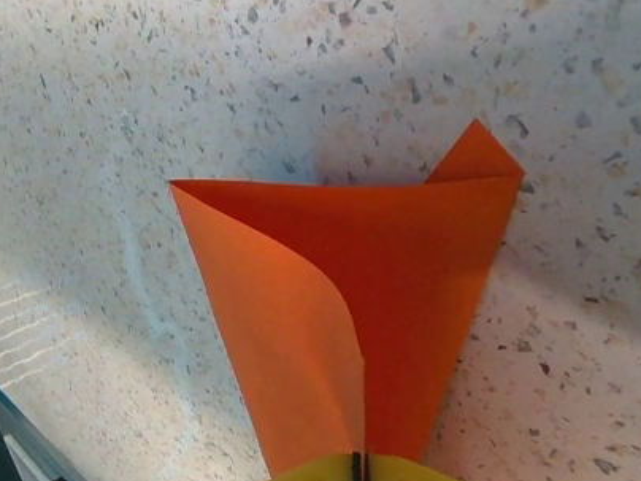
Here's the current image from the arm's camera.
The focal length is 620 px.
Q1. what is distance between the spot at pixel (448, 416) and the spot at pixel (624, 369)
Use cm. A rough figure will do. Leave out the unit.
A1. 5

Q2. What's the distance from my viewpoint to the spot at pixel (56, 340), in cm? A rough figure will do. Leave out the unit.
A2. 38

Q3. The spot at pixel (448, 416) — depth, in cm? A rough figure will do. Leave out the unit.
A3. 14

Q4. Where along the depth axis is the spot at pixel (624, 369), counting from the camera, in cm? A rough figure will do. Leave out the unit.
A4. 10

Q5. which is nearer, the spot at pixel (78, 426) or the spot at pixel (54, 227)
A5. spot at pixel (54, 227)

Q6. From the camera's point of view, is the spot at pixel (472, 76) or the spot at pixel (57, 292) farther away?
A6. spot at pixel (57, 292)

